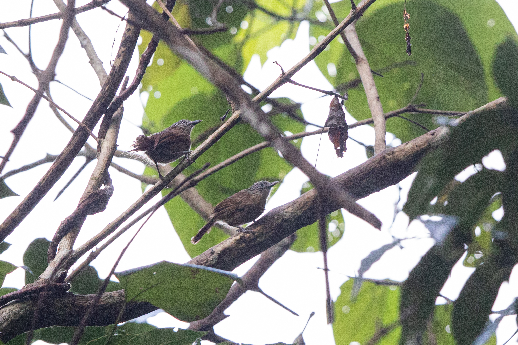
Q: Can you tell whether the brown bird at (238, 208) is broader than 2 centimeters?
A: yes
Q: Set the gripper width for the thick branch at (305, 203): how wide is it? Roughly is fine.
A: 3 centimeters
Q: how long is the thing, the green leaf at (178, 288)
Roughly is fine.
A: 10 centimeters
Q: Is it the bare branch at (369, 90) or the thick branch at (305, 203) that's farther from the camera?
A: the bare branch
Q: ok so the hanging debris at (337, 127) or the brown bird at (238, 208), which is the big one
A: the brown bird
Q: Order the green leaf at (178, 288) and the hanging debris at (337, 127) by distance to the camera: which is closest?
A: the green leaf
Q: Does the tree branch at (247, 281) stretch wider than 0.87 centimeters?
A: yes
